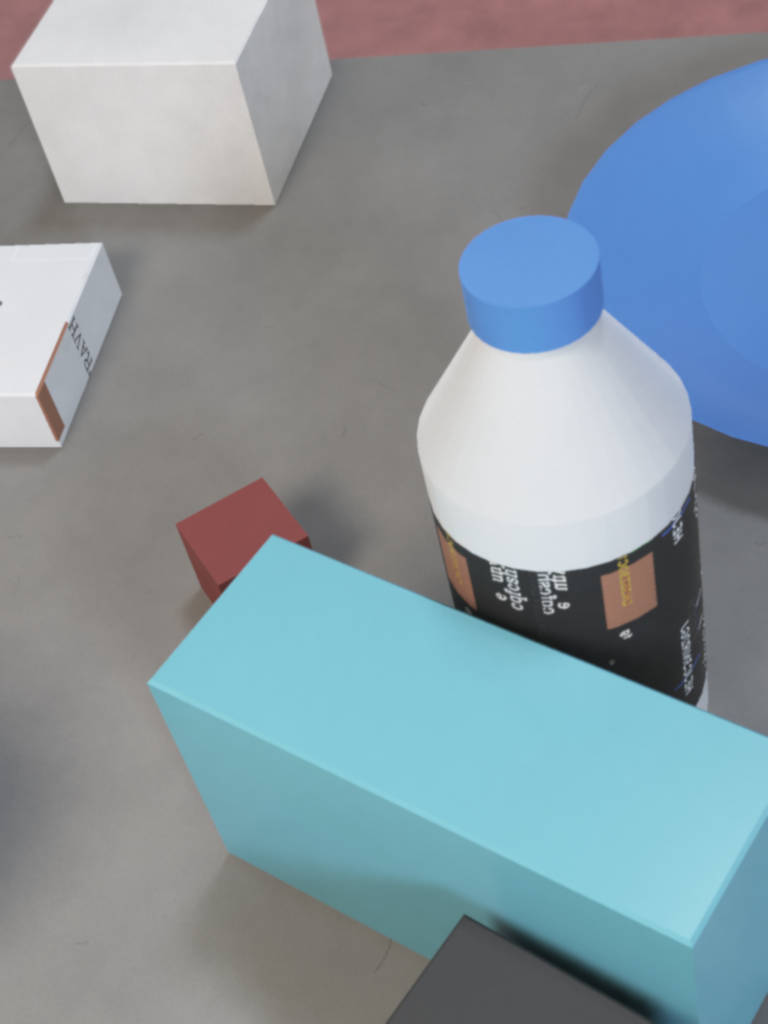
If I'm looking through this camera, how far away is the spot at pixel (607,624)?
40 centimeters
Of the box @ (174,97) and the spot at pixel (521,541), which one is farther from the camera?
The box @ (174,97)
Need depth of the bottle @ (566,466) from the camera.
36 centimeters
Tell me how far into the scene the spot at pixel (383,567) sits, measured from the camera.
52 centimeters
When you look at this picture and think about how far things are from the camera, which would you say is nearer, the spot at pixel (740,69) or the spot at pixel (708,431)?
The spot at pixel (708,431)
I'd like the distance from the camera to the spot at pixel (141,353).
61 centimeters
If I'm looking through this camera, how far away is the spot at pixel (685,960)?
34 centimeters
